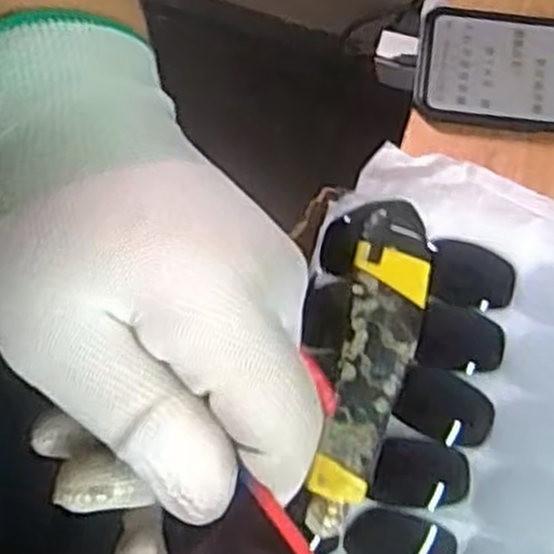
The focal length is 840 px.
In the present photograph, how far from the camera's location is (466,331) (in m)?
0.442

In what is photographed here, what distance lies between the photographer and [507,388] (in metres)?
0.433

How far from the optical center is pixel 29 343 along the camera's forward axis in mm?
212

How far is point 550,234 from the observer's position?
0.434 m

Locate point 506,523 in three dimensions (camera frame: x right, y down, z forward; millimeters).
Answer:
(116, 123, 426)

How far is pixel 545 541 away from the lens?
425 mm

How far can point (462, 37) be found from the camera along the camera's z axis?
558mm

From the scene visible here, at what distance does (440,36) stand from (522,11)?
0.069 meters

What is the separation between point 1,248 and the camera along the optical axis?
0.215 m

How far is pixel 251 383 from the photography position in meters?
0.202

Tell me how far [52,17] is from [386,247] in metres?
0.230

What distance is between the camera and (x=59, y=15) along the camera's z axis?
234 mm

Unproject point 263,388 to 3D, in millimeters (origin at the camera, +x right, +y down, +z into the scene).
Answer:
(-3, 26, 203)

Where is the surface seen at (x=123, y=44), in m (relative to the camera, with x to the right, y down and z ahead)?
(-0.045, -0.069, 0.245)

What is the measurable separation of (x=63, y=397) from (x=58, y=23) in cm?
10.2
